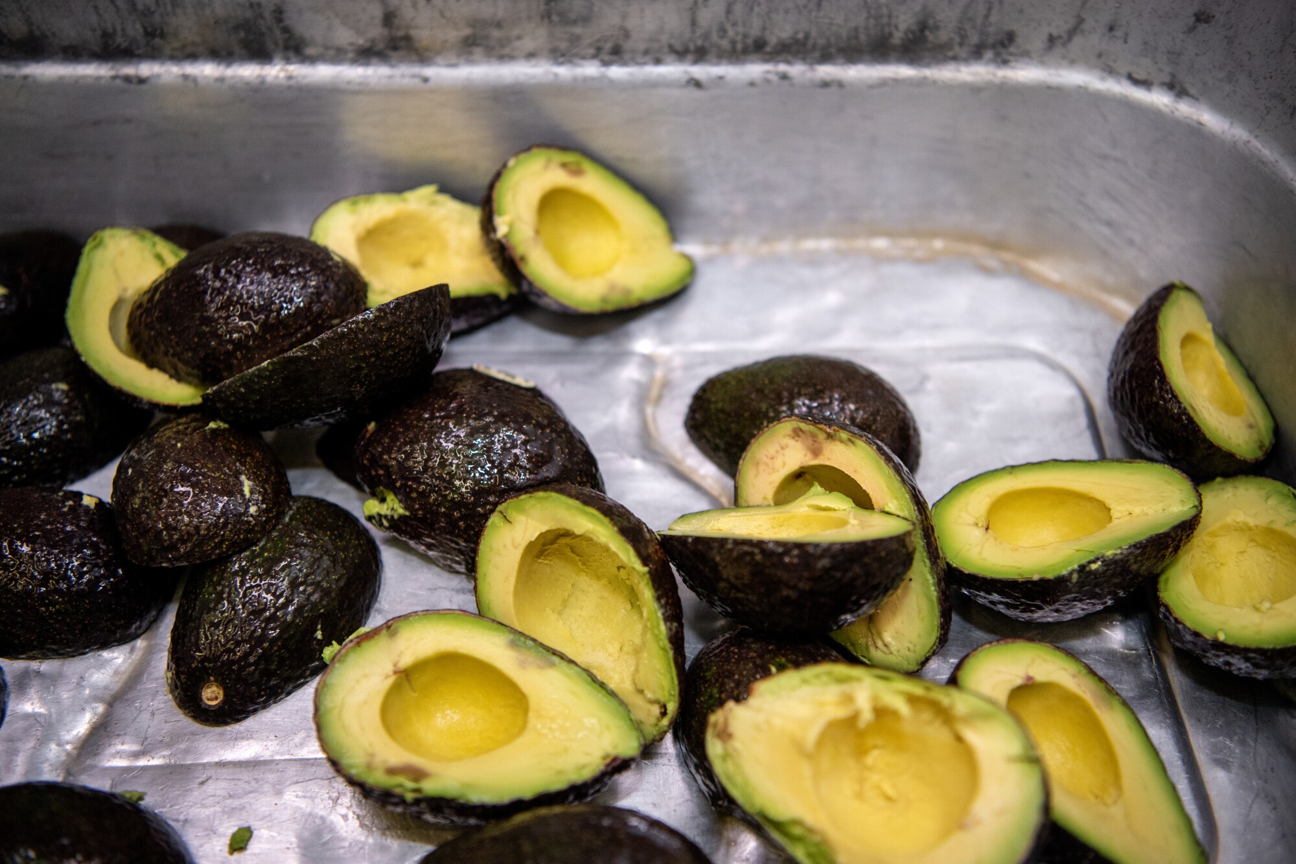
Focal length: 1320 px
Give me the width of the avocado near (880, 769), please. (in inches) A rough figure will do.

2 inches

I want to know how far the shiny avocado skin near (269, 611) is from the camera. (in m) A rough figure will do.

0.45 metres

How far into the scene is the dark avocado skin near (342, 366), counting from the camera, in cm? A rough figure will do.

46 centimetres

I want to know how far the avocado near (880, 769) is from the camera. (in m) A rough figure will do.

0.40 metres

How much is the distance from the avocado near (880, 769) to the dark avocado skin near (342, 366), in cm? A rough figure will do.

22 centimetres

